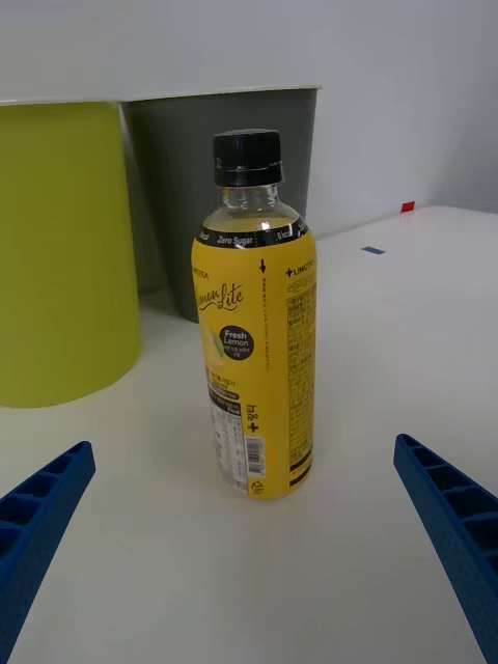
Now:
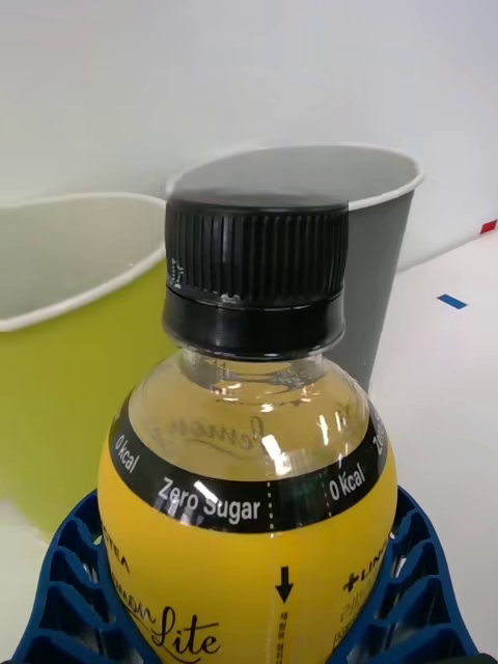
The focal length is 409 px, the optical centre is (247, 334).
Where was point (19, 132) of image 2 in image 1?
out of view
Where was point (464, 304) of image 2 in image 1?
[382, 251]
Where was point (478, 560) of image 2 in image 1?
[381, 386]
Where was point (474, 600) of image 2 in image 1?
[375, 406]
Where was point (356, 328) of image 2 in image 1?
hidden
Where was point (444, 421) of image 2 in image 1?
[360, 315]
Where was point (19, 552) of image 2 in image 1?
out of view
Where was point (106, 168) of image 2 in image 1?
[65, 88]
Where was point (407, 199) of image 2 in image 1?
[308, 97]
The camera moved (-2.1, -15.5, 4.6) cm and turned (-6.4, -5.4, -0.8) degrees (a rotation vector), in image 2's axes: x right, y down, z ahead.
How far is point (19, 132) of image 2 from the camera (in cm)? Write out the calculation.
Same point in image 1: out of view, so can't triangulate
Depth by eye ≈ 31.1 cm
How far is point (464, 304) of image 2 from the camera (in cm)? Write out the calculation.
Same point in image 1: (382, 251)
Lens distortion: small
Without the rotation = (382, 251) rotated by (6.4, 5.4, 0.8) degrees = (433, 200)
Disparity in y = 200 - 304 = -104 px
Pixels from centre = 200 - 334 = -134 px
Depth = (focal length × move down - pixels from centre × move ahead) / disparity = (409 × (-15.5) - (-134) × 4.6) / (-104) = (-6339.5 - (-616.4)) / (-104) = -5723.1 / (-104) = 55.0 cm
